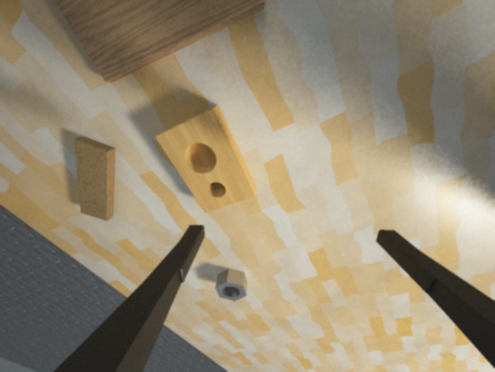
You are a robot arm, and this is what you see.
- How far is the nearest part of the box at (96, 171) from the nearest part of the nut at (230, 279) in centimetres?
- ~15.4 cm
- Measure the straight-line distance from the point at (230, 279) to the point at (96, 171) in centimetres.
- ~19.5 cm
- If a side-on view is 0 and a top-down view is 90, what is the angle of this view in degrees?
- ~60 deg
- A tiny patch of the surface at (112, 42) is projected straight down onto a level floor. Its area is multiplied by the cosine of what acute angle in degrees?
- ~0 deg
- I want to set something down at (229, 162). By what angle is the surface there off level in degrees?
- ~0 deg
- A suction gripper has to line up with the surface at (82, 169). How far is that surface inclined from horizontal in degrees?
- ~0 deg
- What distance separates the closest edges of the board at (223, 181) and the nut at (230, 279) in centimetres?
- ~11.0 cm
